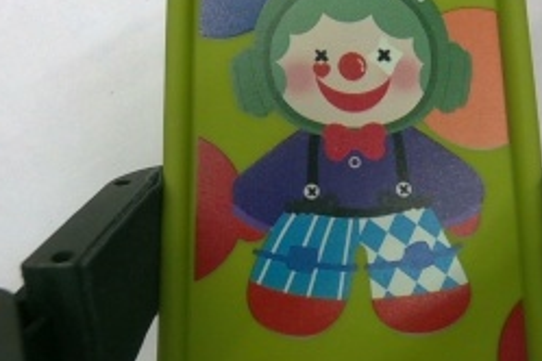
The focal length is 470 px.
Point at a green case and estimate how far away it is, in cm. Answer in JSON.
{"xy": [358, 301], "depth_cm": 8.3}
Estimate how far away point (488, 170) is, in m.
0.09
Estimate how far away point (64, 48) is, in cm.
22.0
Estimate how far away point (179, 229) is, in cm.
8.5
